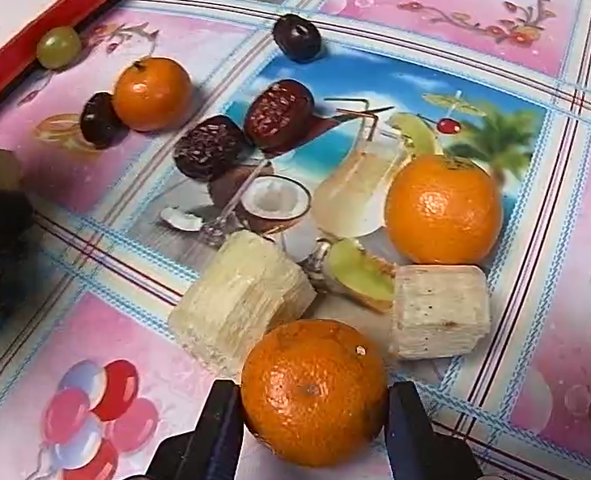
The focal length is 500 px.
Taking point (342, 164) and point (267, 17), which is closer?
point (342, 164)

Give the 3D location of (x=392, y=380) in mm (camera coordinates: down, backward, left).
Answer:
(41, -139, -28)

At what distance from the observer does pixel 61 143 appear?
0.21 metres

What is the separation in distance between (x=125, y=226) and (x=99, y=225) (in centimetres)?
1.3

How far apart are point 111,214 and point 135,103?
47mm

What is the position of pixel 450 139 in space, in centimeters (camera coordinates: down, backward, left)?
(-3.9, -18.3, -5.9)

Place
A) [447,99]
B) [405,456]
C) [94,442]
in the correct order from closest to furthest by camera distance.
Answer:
[405,456] < [94,442] < [447,99]

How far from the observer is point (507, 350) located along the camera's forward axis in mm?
139

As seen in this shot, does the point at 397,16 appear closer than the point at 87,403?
No

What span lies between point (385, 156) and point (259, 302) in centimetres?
8.3

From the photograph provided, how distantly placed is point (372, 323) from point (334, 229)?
3.6 centimetres

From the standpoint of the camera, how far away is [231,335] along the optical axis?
0.13 m

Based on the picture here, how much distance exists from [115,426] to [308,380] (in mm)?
72

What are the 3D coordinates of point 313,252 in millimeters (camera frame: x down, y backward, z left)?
(4, -165, -6)

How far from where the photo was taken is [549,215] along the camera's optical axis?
6.34 inches

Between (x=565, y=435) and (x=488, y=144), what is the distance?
0.11 meters

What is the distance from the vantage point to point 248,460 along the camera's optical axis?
0.433ft

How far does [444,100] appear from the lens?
0.636 ft

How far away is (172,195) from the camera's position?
0.19m

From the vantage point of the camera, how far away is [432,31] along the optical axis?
220 millimetres

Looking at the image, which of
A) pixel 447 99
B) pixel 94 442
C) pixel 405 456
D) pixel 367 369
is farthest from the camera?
pixel 447 99

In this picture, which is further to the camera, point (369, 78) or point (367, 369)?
point (369, 78)

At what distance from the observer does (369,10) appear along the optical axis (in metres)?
0.23
